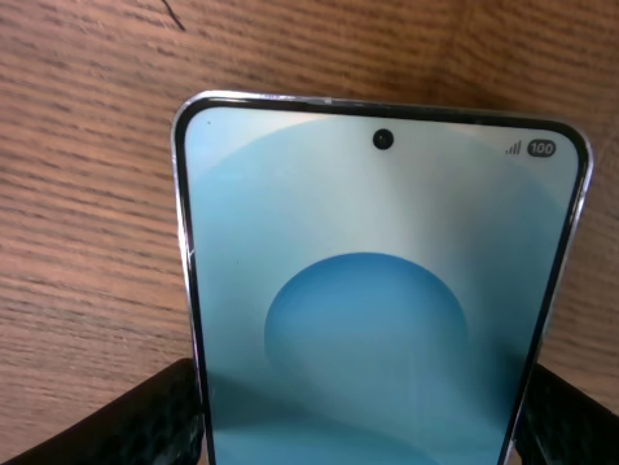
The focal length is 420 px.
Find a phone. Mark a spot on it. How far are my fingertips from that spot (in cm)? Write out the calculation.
Where the fingertips would meet: pixel (359, 382), depth ≈ 9.5 cm
Phone: pixel (378, 215), depth ≈ 7.2 cm
Forward = object depth - fingertip depth = 7.2 - 9.5 = -2.3 cm
Right of the fingertips ≈ 0.4 cm
Down from the fingertips ≈ -3.7 cm
Distance = sqrt(forward^2 + right^2 + down^2) = sqrt((-2.3)^2 + 0.4^2 + (-3.7)^2) = 4.4 cm
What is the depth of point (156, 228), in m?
0.086
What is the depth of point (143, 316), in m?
0.093
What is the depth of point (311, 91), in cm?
7.7
